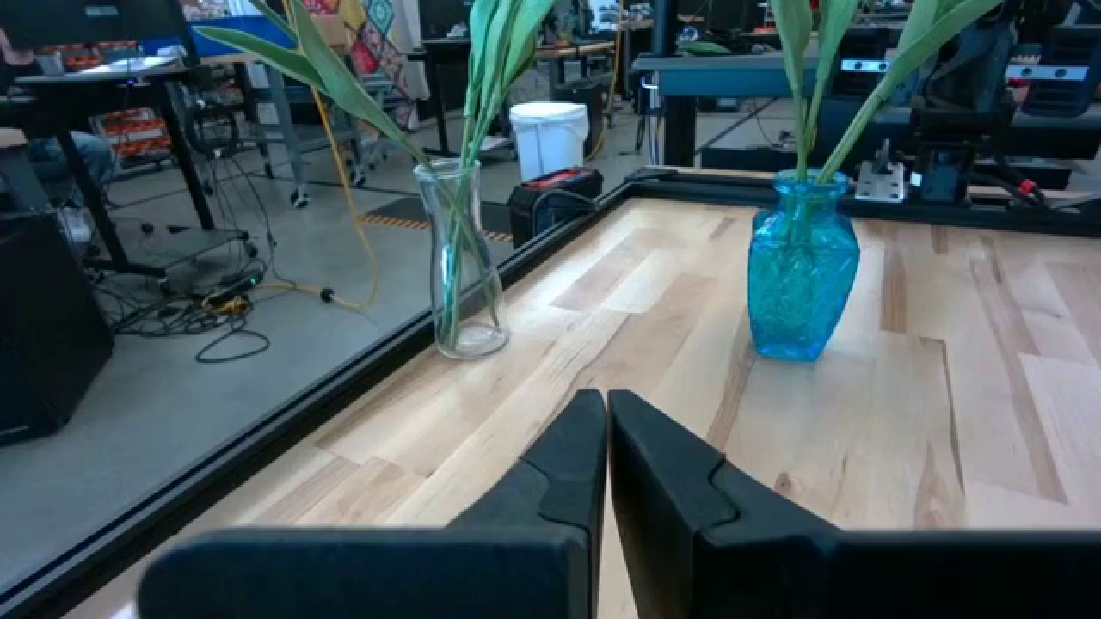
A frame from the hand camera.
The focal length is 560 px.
Q1. A hand reaching in from which edge of the photo is more likely to knock the green leaf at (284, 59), right or left?
A: right
B: left
A1. B

Q2. Compared with the blue vase, does the green leaf have more room between it and the photo's top edge?
A: yes
B: no
A2. B

Q3. Looking from the camera, on which side of the blue vase would you find the green leaf, right or left?
A: left
B: right
A3. A

Q4. Bucketing x into two bins where bin 0 is the left half, which does the blue vase fall in, column 1 or column 0?
A: column 1
B: column 0
A4. A

